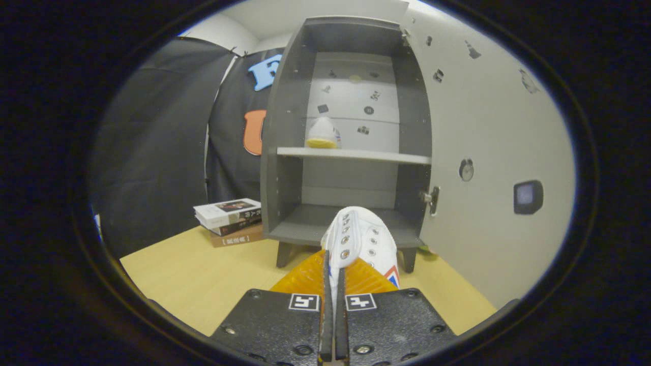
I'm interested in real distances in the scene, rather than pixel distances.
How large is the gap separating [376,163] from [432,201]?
0.985 feet

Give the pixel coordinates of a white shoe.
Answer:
(363,236)

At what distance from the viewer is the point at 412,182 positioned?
431mm

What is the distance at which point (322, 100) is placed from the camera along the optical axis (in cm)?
54.3

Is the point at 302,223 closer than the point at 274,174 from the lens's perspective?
No

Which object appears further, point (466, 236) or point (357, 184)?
point (357, 184)

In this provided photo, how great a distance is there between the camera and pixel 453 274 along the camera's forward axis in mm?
300

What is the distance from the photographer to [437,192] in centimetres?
27.6

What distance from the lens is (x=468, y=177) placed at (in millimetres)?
187

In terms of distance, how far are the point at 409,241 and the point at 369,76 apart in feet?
2.271

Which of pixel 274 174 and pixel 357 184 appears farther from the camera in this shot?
pixel 357 184

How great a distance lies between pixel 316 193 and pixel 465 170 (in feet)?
1.545

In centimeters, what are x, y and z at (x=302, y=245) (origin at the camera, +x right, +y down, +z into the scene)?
(-9.1, 21.0, 51.1)

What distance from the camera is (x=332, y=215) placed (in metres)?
0.504

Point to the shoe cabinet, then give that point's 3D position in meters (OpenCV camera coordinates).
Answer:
(285,152), at (-0.099, -0.091, 0.342)

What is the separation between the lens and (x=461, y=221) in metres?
0.196

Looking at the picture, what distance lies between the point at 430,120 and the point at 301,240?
1.402 feet

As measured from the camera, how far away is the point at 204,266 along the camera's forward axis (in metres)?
0.322

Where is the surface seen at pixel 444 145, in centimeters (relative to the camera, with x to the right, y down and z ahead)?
(21.1, -9.4, 24.6)

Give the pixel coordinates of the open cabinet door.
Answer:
[488,152]
